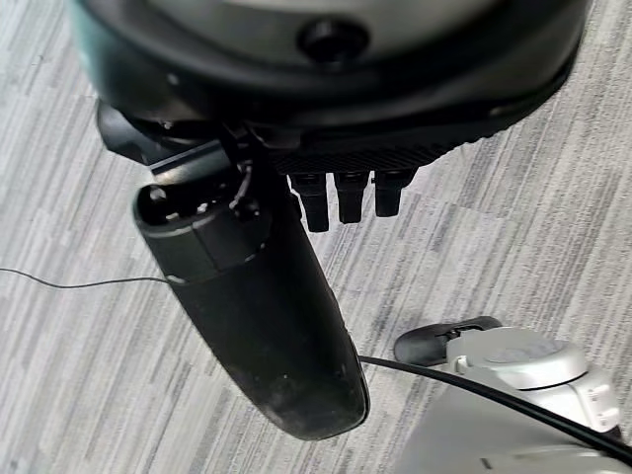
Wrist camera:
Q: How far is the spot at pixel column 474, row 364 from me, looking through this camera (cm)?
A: Around 31.1 centimetres.
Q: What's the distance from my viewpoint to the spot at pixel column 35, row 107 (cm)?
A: 117.8 centimetres, roughly.
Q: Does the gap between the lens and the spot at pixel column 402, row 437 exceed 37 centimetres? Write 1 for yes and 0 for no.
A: 1
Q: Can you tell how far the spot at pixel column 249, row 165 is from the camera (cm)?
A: Roughly 6.0 centimetres from the viewpoint.
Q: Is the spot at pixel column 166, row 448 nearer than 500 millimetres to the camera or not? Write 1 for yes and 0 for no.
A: 0
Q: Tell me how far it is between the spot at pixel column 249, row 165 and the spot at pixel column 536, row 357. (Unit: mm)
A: Just about 310 millimetres.
